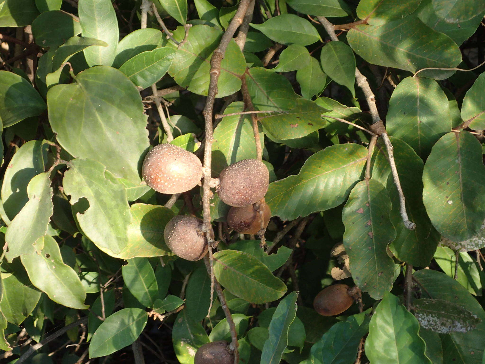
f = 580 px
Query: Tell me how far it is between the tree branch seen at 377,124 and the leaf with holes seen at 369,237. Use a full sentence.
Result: The estimated distance from the leaf with holes seen at 369,237 to the tree branch seen at 377,124 is 79 mm.
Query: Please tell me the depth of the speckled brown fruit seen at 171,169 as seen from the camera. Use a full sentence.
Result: From the lens, the speckled brown fruit seen at 171,169 is about 339 mm away.
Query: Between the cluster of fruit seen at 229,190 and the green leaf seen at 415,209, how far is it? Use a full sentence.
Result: The distance separating the green leaf seen at 415,209 and the cluster of fruit seen at 229,190 is roughly 137 mm.
